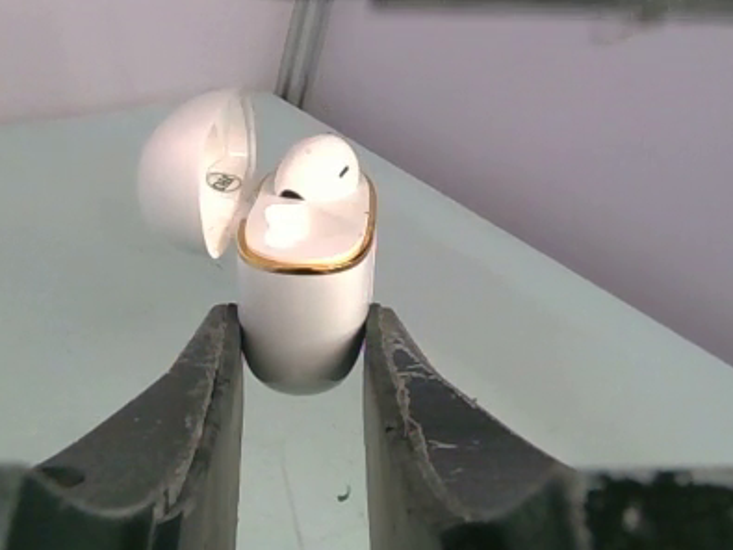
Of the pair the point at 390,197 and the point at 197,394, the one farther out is the point at 390,197.
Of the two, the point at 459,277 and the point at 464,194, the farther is the point at 464,194.
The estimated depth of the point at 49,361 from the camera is 45 cm.
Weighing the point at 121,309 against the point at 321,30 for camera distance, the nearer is the point at 121,309.
